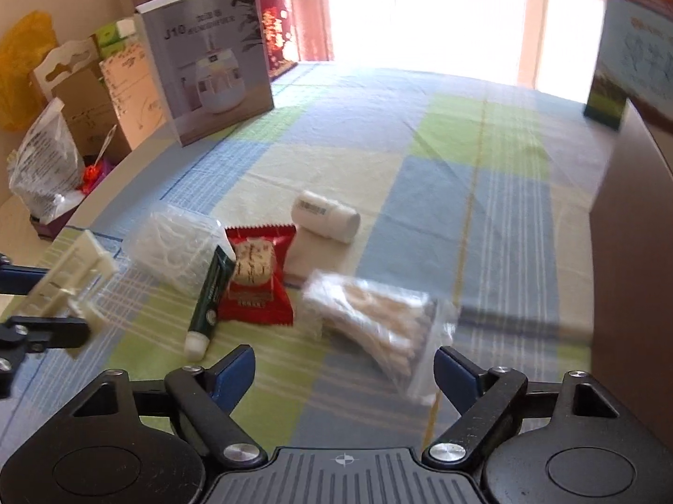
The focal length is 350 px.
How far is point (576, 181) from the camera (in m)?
0.293
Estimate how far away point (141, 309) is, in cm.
23.2
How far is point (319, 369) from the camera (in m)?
0.196
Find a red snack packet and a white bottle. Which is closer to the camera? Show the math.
Red snack packet: at (258, 280), depth ≈ 21.6 cm
White bottle: at (326, 217), depth ≈ 24.4 cm
Compare the depths: 21.6 < 24.4
Closer: red snack packet
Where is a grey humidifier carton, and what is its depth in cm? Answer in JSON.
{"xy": [208, 59], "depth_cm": 32.4}
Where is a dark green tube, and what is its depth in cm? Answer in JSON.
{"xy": [208, 303], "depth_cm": 21.8}
